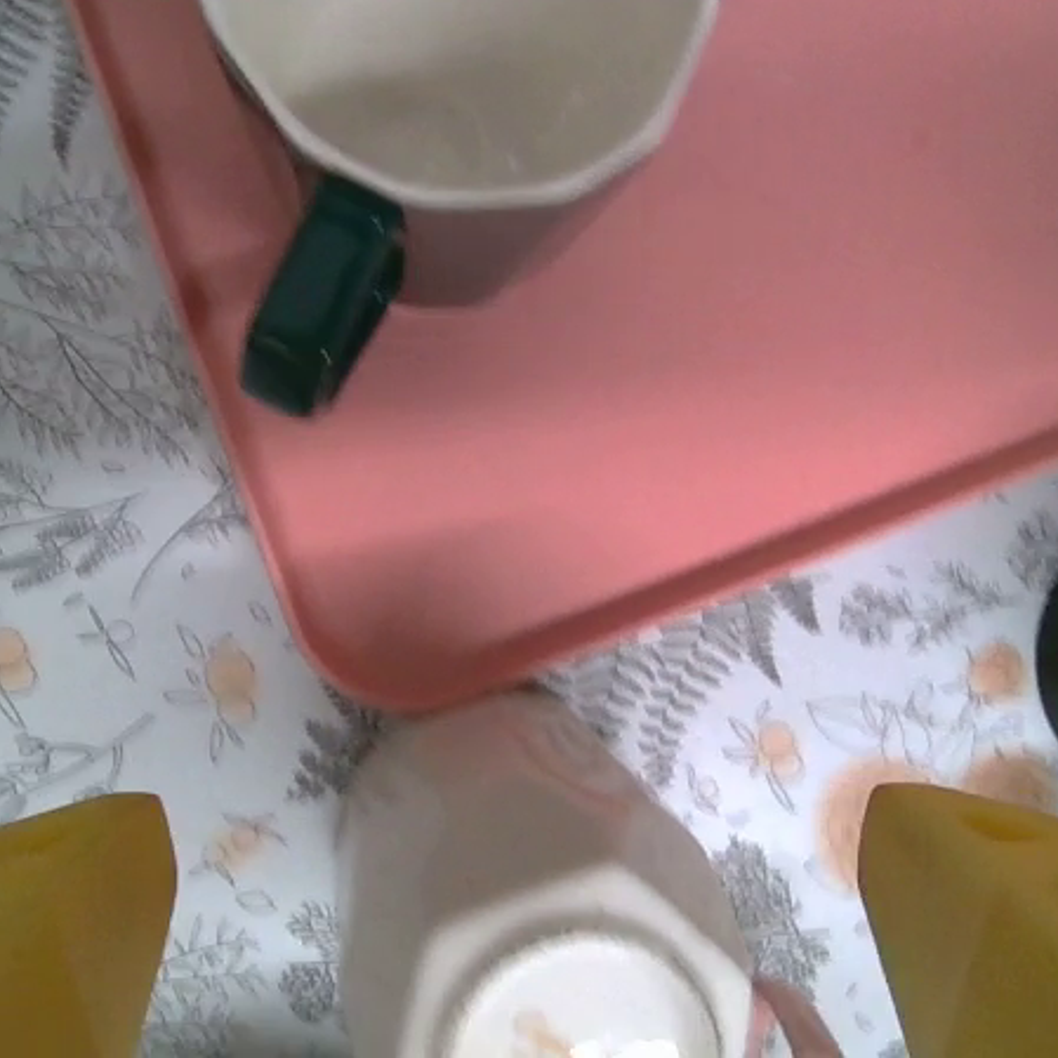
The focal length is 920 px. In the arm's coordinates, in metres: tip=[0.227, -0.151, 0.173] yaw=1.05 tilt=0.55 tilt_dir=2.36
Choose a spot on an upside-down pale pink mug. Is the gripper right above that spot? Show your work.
Upside-down pale pink mug: pixel (538, 894)
Going straight down, the gripper lands at: (419, 667)
Gap right in the image ≈ 0.012 m
Gap up in the image ≈ -0.025 m
Image right, in the arm's axes = (cos(yaw), sin(yaw)) = (cos(1.05), sin(1.05)) = (0.498, 0.867)
Image up, in the arm's axes = (-sin(yaw), cos(yaw)) = (-0.867, 0.498)
Move = gap right * image right + gap up * image up = 0.012 * (0.498, 0.867) + (-0.025) * (-0.867, 0.498) = (0.028, -0.002) m
New position = tip + move = (0.227, -0.151) + (0.028, -0.002) = (0.255, -0.153) m
Distance to move = sqrt(0.028^2 + (-0.002)^2) = 0.028 m
Lined up (within 0.02 m)? 0.028 >= 0.02, so no
